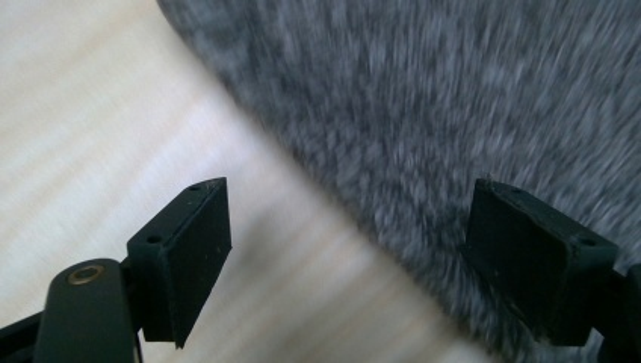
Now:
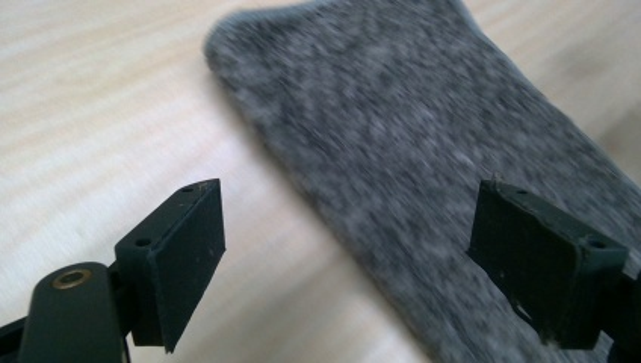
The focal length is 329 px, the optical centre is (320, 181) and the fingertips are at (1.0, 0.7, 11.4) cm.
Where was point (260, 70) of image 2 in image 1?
[219, 10]
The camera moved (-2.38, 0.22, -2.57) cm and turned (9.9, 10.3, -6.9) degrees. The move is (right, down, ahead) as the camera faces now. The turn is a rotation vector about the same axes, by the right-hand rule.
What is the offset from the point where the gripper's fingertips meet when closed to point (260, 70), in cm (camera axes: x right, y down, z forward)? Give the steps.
In image 1: (219, 10)
Lens distortion: small
Corrected for the turn = (219, 10) rotated by (-9.9, -10.3, 6.9) degrees = (179, 54)
Parallax in x = 179 - 260 = -81 px
Pixels from centre = 179 - 320 = -141 px
Depth = (focal length * move right - pixels from centre * move ahead) / parallax = (329 * (-2.38) - (-141) * (-2.57)) / (-81) = (-783.02 - 362.37) / (-81) = -1145.39 / (-81) = 14.1 cm
Right of the camera = (x - centre x) * depth / focal length = (260 - 320) * 14.1 / 329 = -2.6 cm
Down from the camera = (y - centre y) * depth / focal length = (70 - 181) * 14.1 / 329 = -4.8 cm
From the fingertips = (right, down, depth) - fingertips = (-2.6, -4.8, 14.1) - (1.0, 0.7, 11.4) = (-3.6, -5.5, 2.7) cm
Would the fingertips close on that exact spot? no
